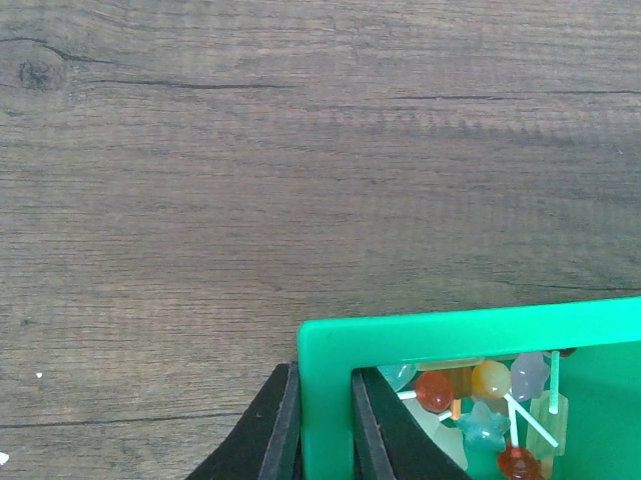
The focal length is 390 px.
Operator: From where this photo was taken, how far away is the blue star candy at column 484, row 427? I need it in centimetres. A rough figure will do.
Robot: Approx. 16 cm.
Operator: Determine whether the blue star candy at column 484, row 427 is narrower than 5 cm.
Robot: Yes.
